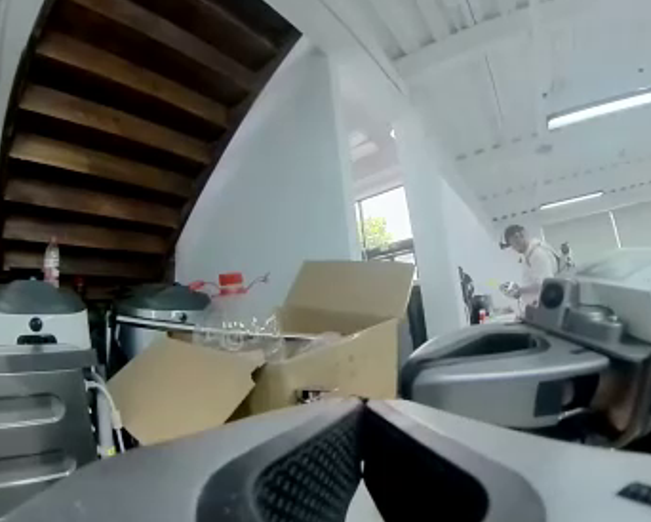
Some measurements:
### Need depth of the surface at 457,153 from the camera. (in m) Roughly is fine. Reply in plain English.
The surface at 457,153 lies at roughly 3.2 m from the camera.

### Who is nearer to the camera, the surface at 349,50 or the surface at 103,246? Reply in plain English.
When the surface at 349,50 and the surface at 103,246 are compared by distance to the camera, the closer is the surface at 349,50.

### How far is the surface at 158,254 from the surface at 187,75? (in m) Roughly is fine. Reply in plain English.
The surface at 158,254 and the surface at 187,75 sit about 1.4 m from each other.

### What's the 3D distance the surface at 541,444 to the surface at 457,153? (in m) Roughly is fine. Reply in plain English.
As the crow flies, the surface at 541,444 to the surface at 457,153 is 3.8 m.

